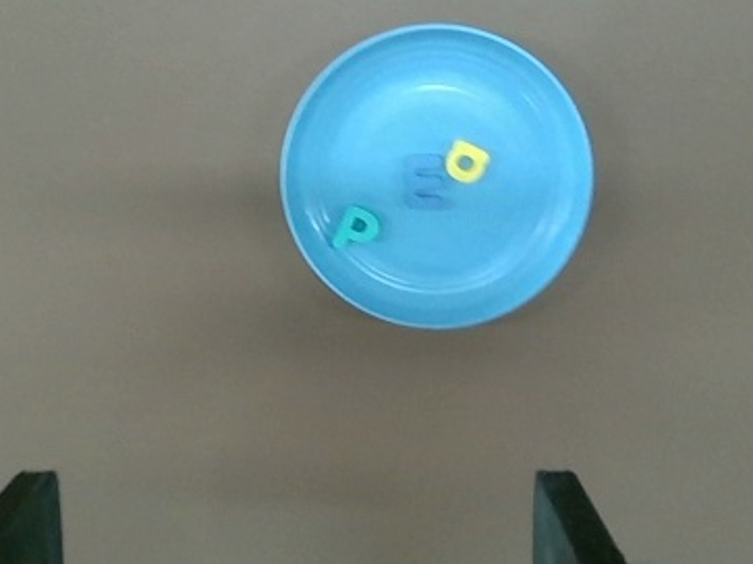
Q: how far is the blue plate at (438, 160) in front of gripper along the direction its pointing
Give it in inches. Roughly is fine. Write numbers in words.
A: fourteen inches
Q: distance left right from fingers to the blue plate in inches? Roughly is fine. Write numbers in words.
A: right by three inches
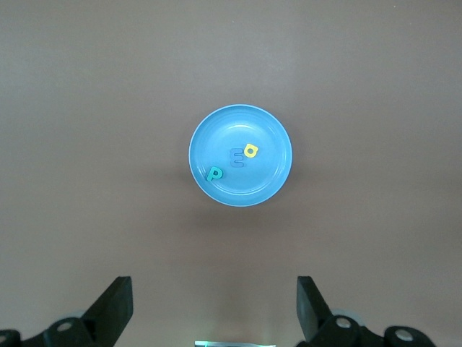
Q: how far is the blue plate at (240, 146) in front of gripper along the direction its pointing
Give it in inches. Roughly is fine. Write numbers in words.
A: fifteen inches
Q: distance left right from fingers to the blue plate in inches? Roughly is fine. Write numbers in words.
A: right by one inch
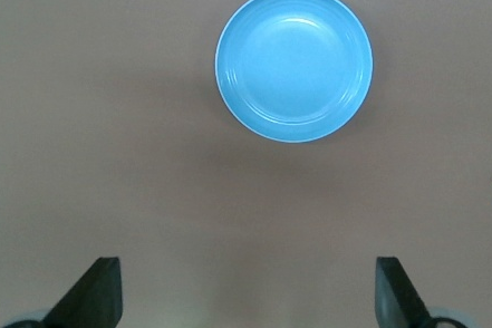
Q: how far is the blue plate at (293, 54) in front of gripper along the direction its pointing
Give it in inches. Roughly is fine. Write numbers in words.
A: sixteen inches
